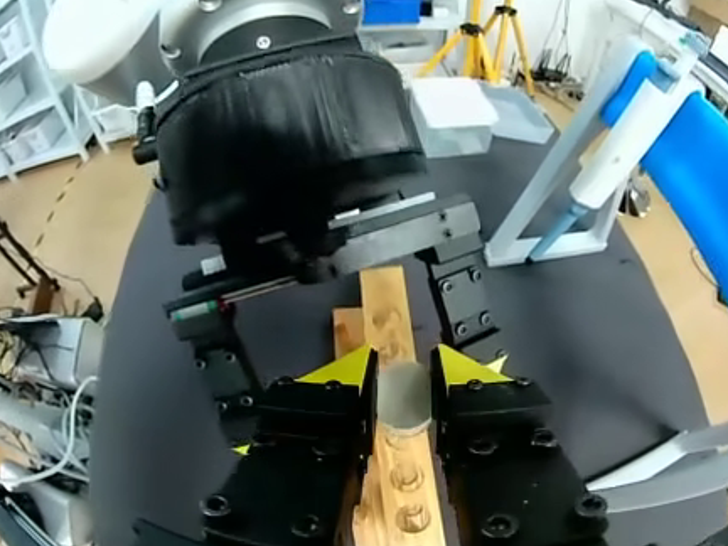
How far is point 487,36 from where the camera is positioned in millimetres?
1743

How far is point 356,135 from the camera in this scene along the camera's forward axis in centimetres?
6.2

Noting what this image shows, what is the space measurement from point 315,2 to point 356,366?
0.142m

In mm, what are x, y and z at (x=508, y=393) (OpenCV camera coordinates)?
(43, 39, 99)

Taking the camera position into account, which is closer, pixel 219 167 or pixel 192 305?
pixel 219 167

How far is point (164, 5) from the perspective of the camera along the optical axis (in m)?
0.101

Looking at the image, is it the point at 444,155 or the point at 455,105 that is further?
the point at 444,155

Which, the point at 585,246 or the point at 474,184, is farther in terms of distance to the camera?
the point at 474,184

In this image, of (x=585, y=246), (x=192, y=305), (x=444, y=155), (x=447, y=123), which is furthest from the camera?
(x=444, y=155)

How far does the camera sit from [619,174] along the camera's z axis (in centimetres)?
18.4

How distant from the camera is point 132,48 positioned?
0.145 meters

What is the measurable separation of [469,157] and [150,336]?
19.36 inches

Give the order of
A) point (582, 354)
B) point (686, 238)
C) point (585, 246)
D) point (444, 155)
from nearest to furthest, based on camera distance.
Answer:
point (582, 354) → point (585, 246) → point (444, 155) → point (686, 238)

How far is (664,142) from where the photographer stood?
15.5 cm

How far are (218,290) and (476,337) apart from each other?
0.356ft

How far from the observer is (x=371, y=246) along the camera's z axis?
126 millimetres

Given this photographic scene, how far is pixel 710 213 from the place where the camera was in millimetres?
128

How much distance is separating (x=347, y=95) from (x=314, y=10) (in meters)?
0.086

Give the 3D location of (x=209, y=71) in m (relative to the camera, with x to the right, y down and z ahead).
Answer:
(-0.057, -0.067, 0.102)

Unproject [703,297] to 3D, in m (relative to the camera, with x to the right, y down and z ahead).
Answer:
(1.527, 0.194, 1.071)

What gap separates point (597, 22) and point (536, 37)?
1.780 ft

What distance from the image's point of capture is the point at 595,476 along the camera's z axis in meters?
0.245

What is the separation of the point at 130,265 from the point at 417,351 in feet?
1.276
